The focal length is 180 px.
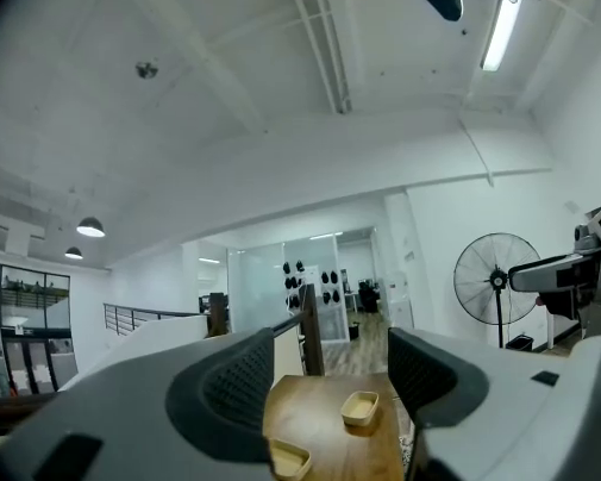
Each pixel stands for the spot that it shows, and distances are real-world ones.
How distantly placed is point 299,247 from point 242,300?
1956 mm

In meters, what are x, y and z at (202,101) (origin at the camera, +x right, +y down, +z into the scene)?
(-1.395, -1.868, 2.021)

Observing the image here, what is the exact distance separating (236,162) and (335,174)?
1.575 m

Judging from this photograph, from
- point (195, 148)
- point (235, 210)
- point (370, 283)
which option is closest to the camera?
point (235, 210)

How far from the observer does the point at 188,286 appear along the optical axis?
3150 mm

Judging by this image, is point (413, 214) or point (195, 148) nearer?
point (413, 214)

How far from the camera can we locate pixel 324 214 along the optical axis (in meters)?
3.996

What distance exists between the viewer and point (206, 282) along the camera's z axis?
156.13 inches

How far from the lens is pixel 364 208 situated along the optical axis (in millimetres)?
3718

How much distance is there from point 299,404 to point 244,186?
2481 millimetres

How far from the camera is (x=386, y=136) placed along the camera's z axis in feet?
6.228

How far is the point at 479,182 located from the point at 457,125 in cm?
86.6

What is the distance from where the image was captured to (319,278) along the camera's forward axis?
387.9cm

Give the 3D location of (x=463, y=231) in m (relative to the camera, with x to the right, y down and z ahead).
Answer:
(1.687, -0.100, 1.424)

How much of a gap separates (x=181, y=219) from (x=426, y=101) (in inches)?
165.51

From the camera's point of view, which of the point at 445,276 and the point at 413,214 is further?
the point at 413,214

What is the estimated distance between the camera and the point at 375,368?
2047 mm

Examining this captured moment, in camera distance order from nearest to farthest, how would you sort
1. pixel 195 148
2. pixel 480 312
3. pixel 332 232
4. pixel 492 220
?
pixel 480 312
pixel 492 220
pixel 195 148
pixel 332 232

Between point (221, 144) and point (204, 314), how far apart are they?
8.945 ft

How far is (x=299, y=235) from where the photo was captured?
4.142 meters

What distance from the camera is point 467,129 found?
151.0 cm

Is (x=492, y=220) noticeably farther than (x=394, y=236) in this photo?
No

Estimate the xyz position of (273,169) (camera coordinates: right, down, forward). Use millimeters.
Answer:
(-384, -952, 2365)
